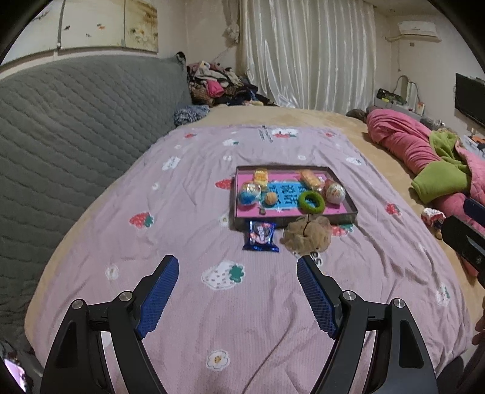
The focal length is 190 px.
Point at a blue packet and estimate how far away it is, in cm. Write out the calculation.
Position in the image: (260, 232)
Edges: (260, 251), (263, 221)
Apparent size = √((263 − 260)² + (251 − 221)²) = 30 px
Physical size ≈ 6.3 cm
Depth = focal length × physical size / apparent size = 190 × 6.3 / 30 = 39.9 cm
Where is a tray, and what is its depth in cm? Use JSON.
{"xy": [285, 184], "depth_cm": 54.1}
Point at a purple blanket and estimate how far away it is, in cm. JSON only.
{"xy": [238, 327], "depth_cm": 24.0}
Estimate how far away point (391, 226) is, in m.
0.37
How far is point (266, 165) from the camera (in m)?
0.57
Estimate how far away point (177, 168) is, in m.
0.62
